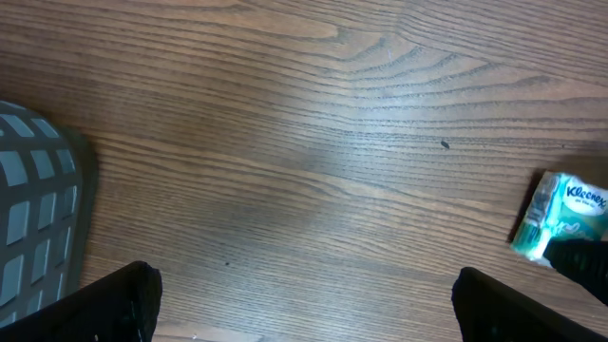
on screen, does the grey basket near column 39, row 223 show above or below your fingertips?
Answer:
The grey basket near column 39, row 223 appears above the fingertips in the camera image.
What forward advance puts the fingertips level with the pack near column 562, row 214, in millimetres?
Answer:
About 140 mm, forward only.
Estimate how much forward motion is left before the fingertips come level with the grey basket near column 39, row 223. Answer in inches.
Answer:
3.2 in forward.
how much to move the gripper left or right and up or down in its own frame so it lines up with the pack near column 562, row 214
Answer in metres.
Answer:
To center the pack near column 562, row 214 on the tool axis, the gripper moves 0.213 m to the right and 0.069 m down.
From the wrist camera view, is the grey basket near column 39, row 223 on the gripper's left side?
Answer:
yep
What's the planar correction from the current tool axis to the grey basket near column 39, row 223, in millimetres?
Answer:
Move the gripper 160 mm to the left and 37 mm down.
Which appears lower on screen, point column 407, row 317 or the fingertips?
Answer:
Point column 407, row 317 is lower in the 2D image.
